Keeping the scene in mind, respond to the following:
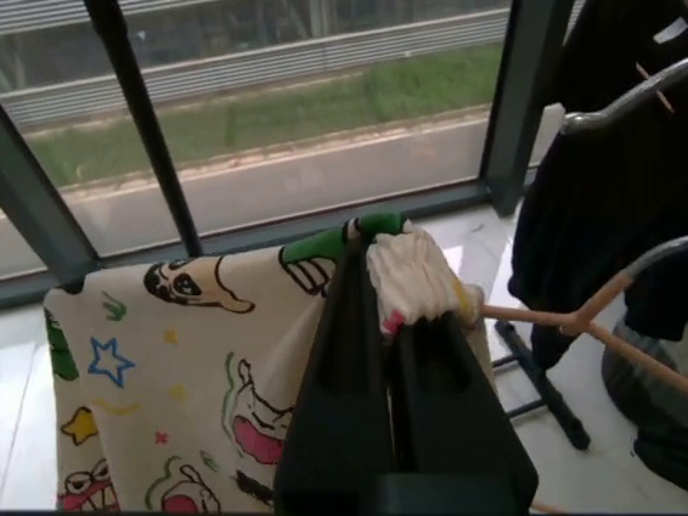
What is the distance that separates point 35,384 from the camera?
1.055 metres

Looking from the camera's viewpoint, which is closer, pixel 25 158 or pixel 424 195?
pixel 25 158

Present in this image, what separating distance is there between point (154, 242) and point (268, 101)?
1.668 feet

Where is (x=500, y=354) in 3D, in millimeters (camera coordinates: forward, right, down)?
(1091, 364, 225)

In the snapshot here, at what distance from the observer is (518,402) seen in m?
1.023

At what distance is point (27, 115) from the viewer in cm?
101.1

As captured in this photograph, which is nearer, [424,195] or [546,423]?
[546,423]

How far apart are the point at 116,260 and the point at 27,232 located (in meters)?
0.320

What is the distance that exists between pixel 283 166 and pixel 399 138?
32.5cm

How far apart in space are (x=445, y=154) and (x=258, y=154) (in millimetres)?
527

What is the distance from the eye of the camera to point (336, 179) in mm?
1319

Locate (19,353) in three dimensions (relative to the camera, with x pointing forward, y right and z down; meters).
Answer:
(1.114, -0.789, 0.232)

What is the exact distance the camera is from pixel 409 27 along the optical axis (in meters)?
1.075

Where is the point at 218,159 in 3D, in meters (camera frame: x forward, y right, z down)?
(1.205, -0.325, -0.254)

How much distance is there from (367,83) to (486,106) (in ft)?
1.118

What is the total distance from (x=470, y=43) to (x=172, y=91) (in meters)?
0.710

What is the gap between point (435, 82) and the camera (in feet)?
3.899

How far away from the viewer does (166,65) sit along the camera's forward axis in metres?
1.020

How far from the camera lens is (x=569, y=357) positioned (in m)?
1.096

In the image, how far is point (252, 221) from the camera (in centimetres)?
133.0
